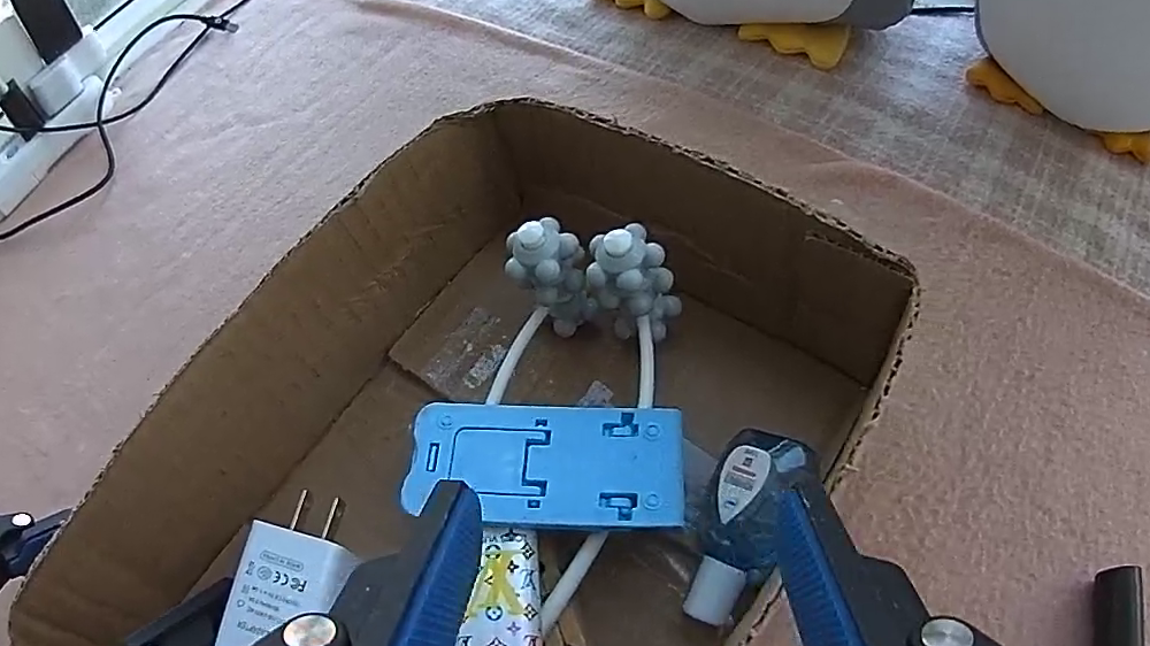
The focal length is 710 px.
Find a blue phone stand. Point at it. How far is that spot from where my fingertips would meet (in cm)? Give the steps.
Where the fingertips would meet: pixel (632, 512), depth ≈ 12.9 cm
Blue phone stand: pixel (550, 466), depth ≈ 19.2 cm
Forward = object depth - fingertip depth = 19.2 - 12.9 = 6.3 cm
Right of the fingertips ≈ -2.2 cm
Down from the fingertips ≈ 0.5 cm
Total distance = sqrt(forward^2 + right^2 + down^2) = sqrt(6.3^2 + (-2.2)^2 + 0.5^2) = 6.7 cm
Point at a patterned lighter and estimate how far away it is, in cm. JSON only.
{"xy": [498, 621], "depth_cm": 16.9}
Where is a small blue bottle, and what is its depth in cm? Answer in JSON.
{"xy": [745, 506], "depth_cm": 18.5}
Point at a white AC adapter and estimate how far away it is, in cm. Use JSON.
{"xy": [285, 581], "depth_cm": 18.3}
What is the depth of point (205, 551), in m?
0.21
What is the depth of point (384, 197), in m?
0.23
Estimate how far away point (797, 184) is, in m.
0.28
